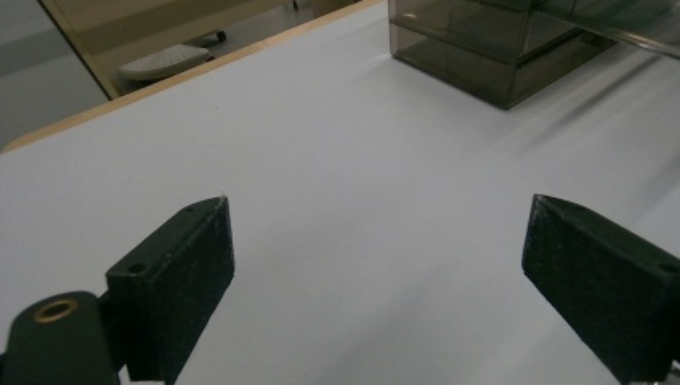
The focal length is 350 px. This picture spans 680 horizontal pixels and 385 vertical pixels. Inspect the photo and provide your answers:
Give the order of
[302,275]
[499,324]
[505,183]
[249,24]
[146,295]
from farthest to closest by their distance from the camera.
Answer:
[249,24]
[505,183]
[302,275]
[499,324]
[146,295]

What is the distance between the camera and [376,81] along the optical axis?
1.016 feet

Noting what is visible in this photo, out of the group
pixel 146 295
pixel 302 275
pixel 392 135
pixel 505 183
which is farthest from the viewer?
pixel 392 135

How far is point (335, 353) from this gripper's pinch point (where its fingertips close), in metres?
0.08

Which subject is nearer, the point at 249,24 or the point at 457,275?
the point at 457,275

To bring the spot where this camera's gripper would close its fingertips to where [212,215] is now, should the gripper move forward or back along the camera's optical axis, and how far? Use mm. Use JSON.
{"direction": "back", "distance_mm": 29}

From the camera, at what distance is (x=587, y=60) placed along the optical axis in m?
0.28

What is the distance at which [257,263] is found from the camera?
19.3 centimetres

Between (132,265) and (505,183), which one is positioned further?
(505,183)

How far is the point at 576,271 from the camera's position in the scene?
7.7cm

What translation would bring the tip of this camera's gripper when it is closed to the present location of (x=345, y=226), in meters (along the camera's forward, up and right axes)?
(0.088, -0.012, -0.007)

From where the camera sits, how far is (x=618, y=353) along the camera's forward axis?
68 mm

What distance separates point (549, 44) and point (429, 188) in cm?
13.6

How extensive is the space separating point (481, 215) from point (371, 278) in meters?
0.07

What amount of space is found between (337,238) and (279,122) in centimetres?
13.0

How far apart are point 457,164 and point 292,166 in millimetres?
111

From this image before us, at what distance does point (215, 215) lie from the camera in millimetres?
85

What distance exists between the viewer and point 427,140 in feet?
0.80

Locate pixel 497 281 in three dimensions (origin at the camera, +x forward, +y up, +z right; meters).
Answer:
(0.167, -0.043, 0.076)

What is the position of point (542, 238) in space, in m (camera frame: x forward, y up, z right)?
(0.086, -0.011, 0.050)

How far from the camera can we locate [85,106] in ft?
3.81

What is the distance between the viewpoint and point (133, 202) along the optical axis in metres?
0.24

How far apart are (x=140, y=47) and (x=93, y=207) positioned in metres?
1.19

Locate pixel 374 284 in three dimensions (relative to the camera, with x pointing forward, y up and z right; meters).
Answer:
(0.175, -0.046, 0.017)

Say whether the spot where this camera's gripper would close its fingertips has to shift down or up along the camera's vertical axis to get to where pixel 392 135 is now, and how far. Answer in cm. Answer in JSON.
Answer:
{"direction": "up", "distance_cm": 4.9}

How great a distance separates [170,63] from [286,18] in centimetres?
82.9

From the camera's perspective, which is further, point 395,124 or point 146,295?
point 395,124
